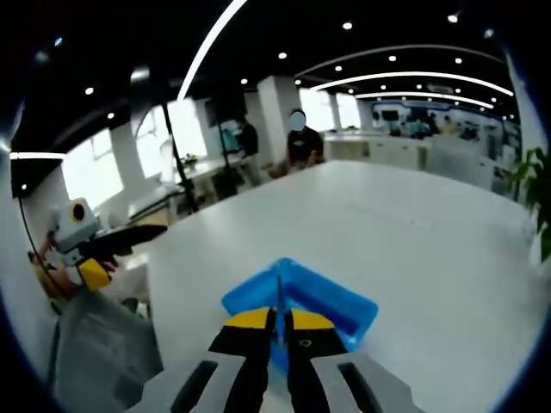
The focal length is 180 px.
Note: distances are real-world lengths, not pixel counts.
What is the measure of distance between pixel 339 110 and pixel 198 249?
241.51 inches

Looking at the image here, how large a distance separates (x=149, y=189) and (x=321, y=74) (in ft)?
16.322

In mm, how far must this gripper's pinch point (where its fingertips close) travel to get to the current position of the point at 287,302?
149

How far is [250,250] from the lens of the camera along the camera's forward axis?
40.9 cm

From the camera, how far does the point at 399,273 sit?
10.14 inches

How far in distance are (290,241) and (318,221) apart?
107mm

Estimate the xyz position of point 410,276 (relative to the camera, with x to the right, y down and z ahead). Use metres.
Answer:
(0.226, 0.098, 0.243)

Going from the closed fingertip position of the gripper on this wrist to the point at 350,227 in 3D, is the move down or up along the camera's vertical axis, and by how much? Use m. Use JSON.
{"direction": "up", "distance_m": 0.042}

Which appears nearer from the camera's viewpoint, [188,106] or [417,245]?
[417,245]

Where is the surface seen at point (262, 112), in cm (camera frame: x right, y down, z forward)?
(-41.1, -271.9, 405.4)

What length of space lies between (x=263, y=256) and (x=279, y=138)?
361.3 cm

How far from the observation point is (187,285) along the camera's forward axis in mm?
331

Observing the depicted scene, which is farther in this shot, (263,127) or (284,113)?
(263,127)

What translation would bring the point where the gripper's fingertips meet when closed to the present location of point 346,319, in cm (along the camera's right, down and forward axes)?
(8.8, 7.3, 8.2)

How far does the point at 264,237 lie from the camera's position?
1.487 feet

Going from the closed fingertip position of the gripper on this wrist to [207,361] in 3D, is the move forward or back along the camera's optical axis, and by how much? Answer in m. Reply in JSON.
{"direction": "back", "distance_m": 0.079}

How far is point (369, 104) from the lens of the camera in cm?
474.7

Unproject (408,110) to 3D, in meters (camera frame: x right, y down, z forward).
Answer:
(3.486, -2.920, 3.301)

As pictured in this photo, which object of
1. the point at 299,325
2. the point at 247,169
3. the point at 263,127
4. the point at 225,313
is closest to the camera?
the point at 299,325

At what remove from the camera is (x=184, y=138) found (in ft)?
11.088

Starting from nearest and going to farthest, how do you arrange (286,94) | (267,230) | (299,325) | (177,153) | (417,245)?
(299,325), (417,245), (267,230), (177,153), (286,94)

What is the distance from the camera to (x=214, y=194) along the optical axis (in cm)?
268.0

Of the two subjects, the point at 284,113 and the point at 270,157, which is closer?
the point at 284,113

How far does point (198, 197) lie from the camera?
261.9 cm

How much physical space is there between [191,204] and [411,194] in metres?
0.986

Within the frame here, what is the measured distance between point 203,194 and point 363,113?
19.019 feet

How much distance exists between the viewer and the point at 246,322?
80 mm
